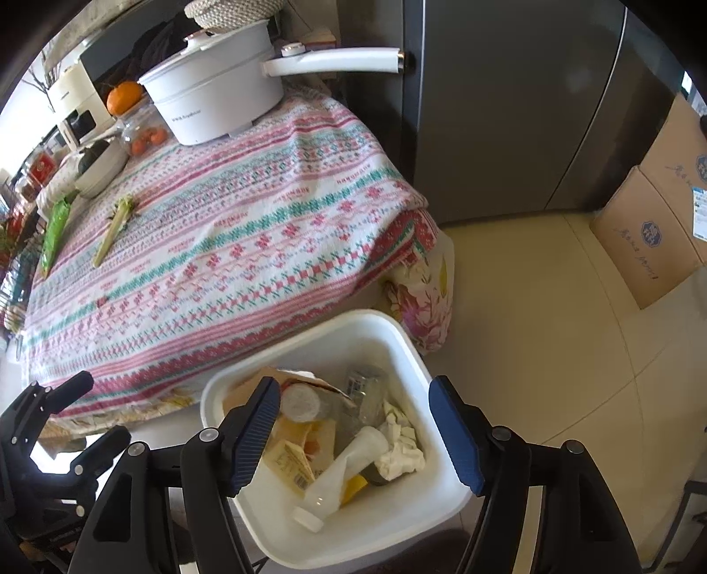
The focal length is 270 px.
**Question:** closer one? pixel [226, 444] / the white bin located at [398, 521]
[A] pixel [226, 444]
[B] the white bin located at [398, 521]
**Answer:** A

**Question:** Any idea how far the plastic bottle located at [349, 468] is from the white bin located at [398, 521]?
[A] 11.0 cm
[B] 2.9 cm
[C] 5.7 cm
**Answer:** A

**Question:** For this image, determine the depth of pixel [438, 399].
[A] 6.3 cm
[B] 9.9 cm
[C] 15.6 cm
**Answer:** B

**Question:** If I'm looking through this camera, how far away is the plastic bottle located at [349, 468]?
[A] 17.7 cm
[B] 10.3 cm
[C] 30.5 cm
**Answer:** C

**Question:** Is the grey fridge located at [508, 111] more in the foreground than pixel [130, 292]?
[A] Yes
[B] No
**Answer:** B

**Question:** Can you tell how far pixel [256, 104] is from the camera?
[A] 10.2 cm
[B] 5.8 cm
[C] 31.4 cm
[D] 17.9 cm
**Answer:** C

